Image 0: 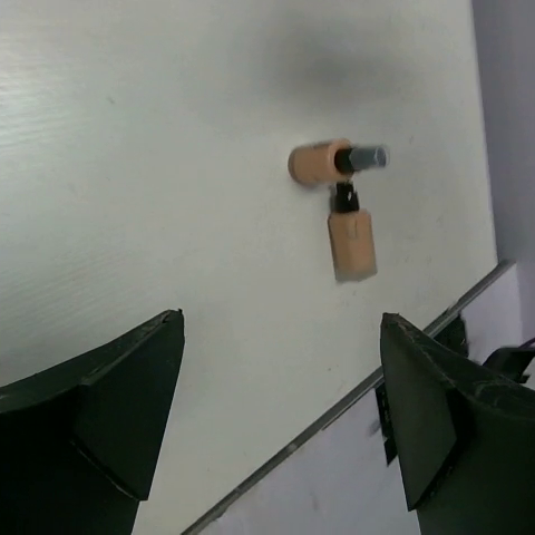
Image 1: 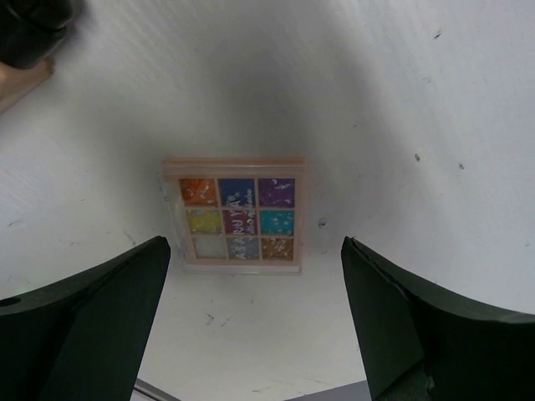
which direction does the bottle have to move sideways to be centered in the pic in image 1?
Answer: right
